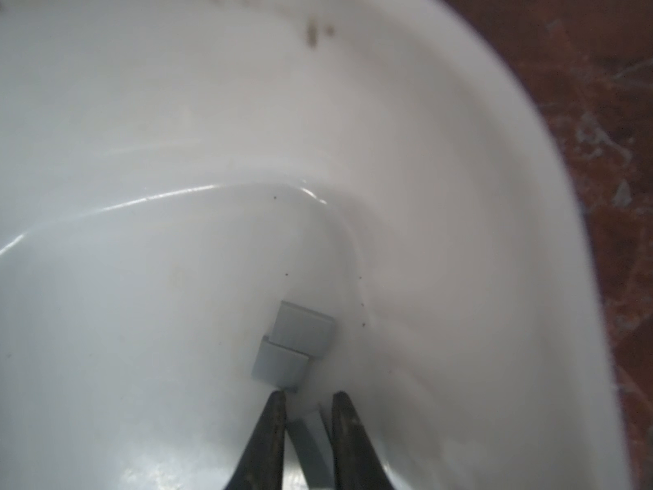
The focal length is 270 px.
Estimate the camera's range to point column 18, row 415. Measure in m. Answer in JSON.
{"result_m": 0.084}
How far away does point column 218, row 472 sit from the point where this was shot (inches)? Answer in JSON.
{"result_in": 3.6}
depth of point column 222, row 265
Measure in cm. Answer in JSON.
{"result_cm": 9.3}
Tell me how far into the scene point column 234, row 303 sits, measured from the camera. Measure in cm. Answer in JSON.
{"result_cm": 9.4}
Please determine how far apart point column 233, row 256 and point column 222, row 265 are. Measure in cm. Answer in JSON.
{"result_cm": 0.5}
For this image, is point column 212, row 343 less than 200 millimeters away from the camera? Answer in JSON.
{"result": true}
